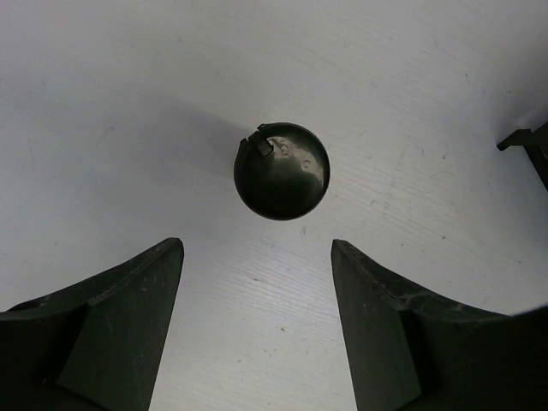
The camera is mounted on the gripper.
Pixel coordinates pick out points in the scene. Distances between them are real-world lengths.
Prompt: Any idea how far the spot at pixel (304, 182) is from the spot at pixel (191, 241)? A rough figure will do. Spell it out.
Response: Thirteen centimetres.

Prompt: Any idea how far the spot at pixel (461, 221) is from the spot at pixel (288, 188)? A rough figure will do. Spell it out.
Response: Nineteen centimetres.

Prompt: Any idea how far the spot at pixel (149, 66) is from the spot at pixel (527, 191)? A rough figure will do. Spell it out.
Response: Thirty centimetres.

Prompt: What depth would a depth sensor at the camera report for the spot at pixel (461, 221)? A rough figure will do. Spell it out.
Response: Twenty-six centimetres.

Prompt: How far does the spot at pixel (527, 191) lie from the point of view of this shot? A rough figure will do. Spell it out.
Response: Twenty-six centimetres.

